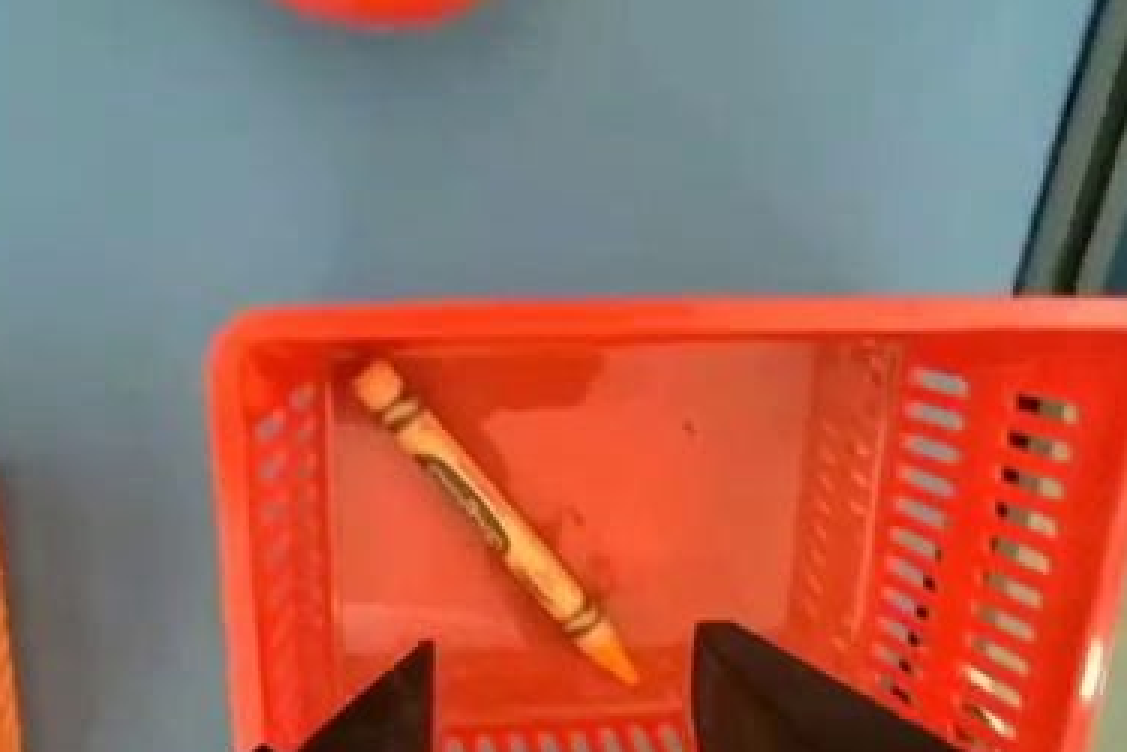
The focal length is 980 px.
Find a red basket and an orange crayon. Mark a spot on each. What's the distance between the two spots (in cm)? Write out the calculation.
Red basket: pixel (824, 470), depth ≈ 21.4 cm
Orange crayon: pixel (425, 440), depth ≈ 19.5 cm
Gap across the image ≈ 8.8 cm
Depth gap = 21.4 - 19.5 = 1.9 cm
Straight-line distance = sqrt(gap across the image^2 + depth gap^2) = sqrt(8.8^2 + 1.9^2) = 9.0 cm
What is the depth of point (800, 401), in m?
0.211
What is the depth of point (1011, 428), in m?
0.177
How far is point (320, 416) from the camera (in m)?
0.197
